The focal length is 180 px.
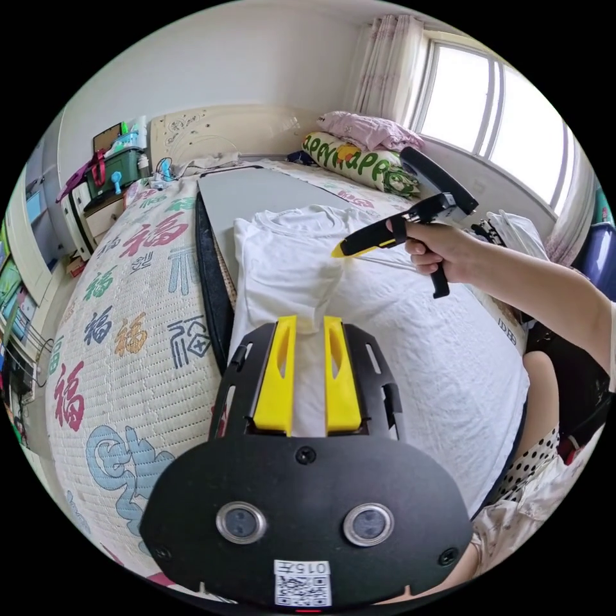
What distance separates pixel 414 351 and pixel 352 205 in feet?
2.899

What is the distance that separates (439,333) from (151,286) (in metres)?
0.839

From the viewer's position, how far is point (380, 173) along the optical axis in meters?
1.448

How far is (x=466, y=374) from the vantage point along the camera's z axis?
0.341m

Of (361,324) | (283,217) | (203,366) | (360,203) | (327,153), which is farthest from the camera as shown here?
(327,153)

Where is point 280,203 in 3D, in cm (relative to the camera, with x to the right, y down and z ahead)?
(-14.8, -55.8, 80.0)

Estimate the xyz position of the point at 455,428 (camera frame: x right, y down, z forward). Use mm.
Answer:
(309, 239, 263)

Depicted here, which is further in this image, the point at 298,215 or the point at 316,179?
the point at 316,179

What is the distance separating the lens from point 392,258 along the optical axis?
59.1 centimetres

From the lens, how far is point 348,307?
43.0cm

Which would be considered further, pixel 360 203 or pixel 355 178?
pixel 355 178

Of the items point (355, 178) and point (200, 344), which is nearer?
point (200, 344)

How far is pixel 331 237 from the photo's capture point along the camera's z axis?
2.030 ft

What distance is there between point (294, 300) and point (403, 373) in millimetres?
293

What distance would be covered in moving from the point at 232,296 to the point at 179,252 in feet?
1.147

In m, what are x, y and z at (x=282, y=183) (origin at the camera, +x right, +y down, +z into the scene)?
(-0.193, -0.938, 1.085)

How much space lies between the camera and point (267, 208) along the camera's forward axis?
75.2 cm

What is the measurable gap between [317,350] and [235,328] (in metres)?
0.171

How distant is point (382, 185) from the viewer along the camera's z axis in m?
1.569

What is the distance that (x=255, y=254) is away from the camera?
0.506 meters

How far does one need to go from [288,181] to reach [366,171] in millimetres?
1014

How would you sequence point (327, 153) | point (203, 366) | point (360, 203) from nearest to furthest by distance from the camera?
point (203, 366), point (360, 203), point (327, 153)

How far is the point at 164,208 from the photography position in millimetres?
794
